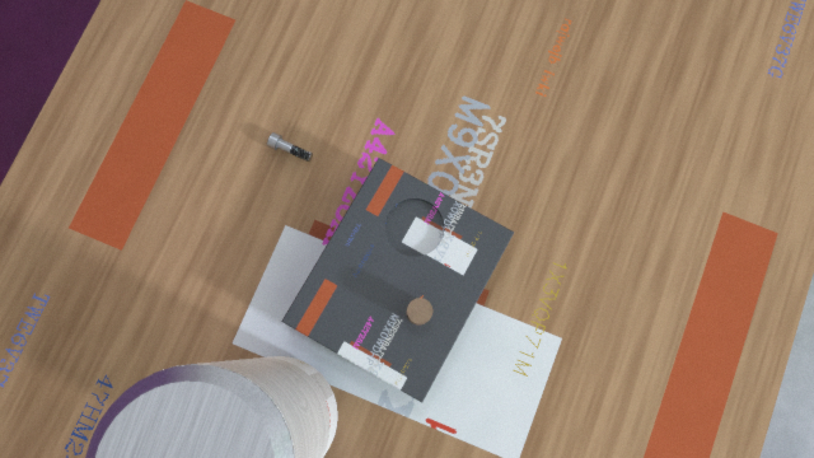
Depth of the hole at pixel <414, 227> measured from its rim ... 0.3 cm
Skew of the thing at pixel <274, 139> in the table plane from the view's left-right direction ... 25°
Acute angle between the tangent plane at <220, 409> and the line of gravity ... 90°
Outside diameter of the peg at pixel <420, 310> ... 1.1 cm
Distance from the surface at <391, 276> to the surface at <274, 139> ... 8.8 cm
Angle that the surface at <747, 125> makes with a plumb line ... 90°
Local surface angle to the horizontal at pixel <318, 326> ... 0°
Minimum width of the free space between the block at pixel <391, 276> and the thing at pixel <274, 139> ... 3.1 cm
